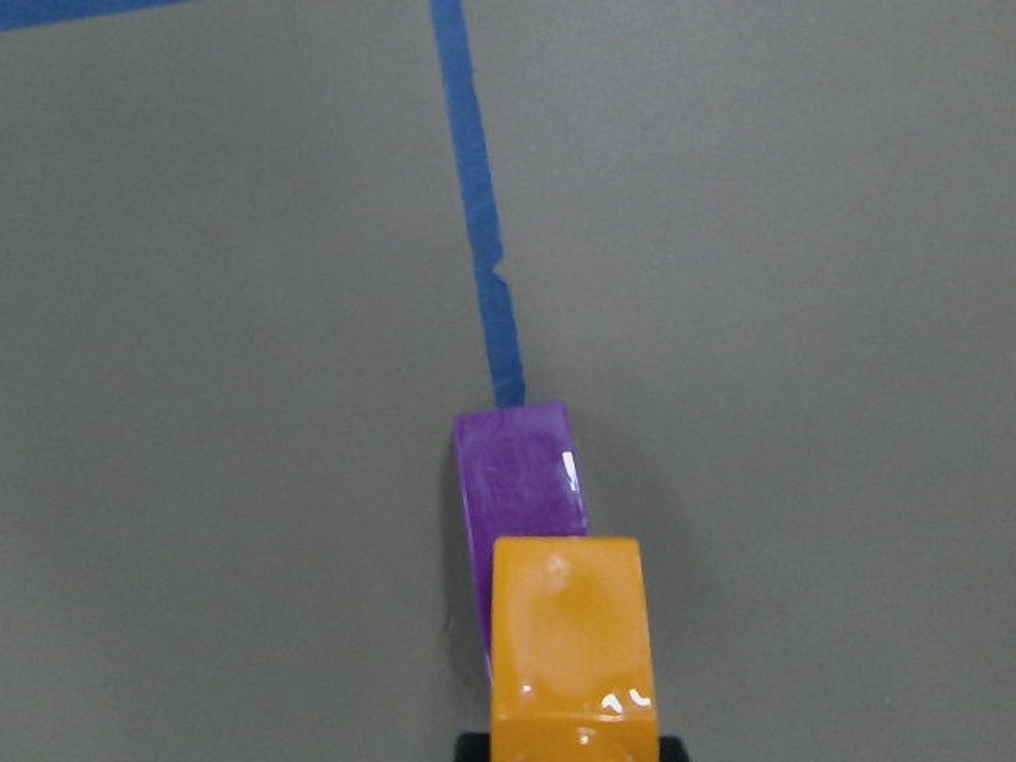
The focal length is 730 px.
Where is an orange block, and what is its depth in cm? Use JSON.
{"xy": [573, 697], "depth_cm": 13.9}
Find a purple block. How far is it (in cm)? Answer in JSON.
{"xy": [519, 484], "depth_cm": 18.8}
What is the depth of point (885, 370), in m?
0.22
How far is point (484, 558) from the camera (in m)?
0.19
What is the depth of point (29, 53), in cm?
22.4
